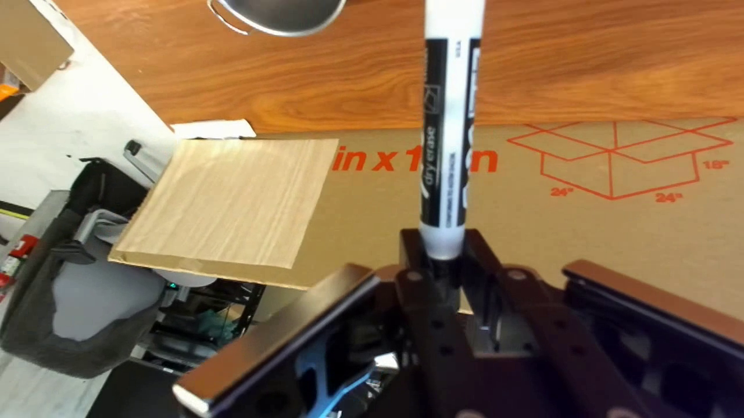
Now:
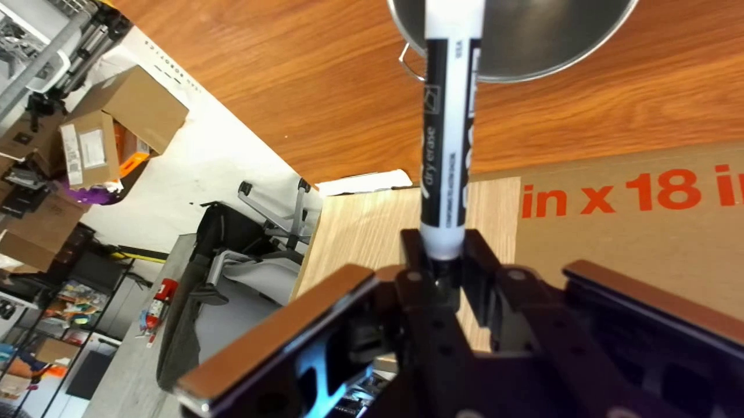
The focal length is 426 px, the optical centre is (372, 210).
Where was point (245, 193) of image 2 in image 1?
[132, 152]
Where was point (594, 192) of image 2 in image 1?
[384, 155]
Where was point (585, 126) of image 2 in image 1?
[379, 99]
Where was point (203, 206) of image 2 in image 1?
[83, 161]
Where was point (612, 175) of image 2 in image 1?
[399, 143]
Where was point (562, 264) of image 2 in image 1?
[348, 205]
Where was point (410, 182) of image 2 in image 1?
[254, 133]
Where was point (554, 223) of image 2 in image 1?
[352, 175]
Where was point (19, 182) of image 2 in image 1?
out of view
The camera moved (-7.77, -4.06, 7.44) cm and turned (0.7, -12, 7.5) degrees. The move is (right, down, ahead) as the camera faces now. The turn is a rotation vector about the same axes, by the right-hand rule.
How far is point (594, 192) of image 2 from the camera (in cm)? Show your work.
Match in image 1: (384, 155)
Lens distortion: small
Without the rotation = (384, 155) rotated by (-0.7, 12, -7.5) degrees = (468, 152)
Shift in x = 468 - 594 = -126 px
Pixels from centre = 468 - 372 = 96 px
Depth = (focal length * move right - pixels from centre * move ahead) / shift = (426 * (-7.77) - 96 * 7.44) / (-126) = (-3310.02 - 714.24) / (-126) = -4024.26 / (-126) = 31.9 cm
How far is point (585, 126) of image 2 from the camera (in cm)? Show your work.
Match in image 1: (379, 99)
Lens distortion: small
Without the rotation = (379, 99) rotated by (-0.7, 12, -7.5) degrees = (455, 96)
Shift in x = 455 - 585 = -130 px
Pixels from centre = 455 - 372 = 83 px
Depth = (focal length * move right - pixels from centre * move ahead) / shift = (426 * (-7.77) - 83 * 7.44) / (-130) = (-3310.02 - 617.52) / (-130) = -3927.54 / (-130) = 30.2 cm
